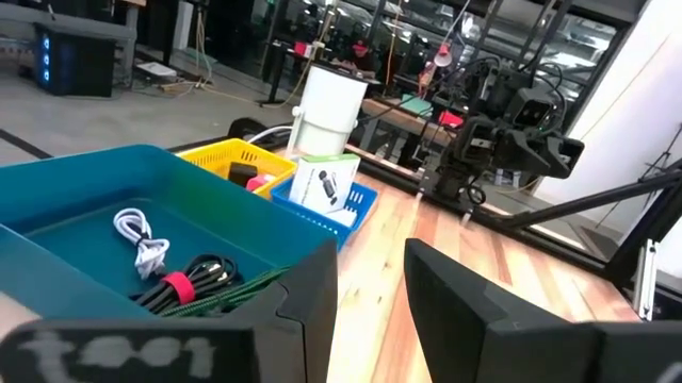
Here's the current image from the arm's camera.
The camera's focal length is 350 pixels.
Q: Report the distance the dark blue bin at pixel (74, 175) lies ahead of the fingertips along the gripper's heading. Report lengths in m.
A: 0.217 metres
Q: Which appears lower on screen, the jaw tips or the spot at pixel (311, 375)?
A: the spot at pixel (311, 375)
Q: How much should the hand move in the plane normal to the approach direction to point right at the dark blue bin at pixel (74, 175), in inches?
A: 10.6 inches left and 1.5 inches down
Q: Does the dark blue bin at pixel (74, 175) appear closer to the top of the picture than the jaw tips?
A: yes
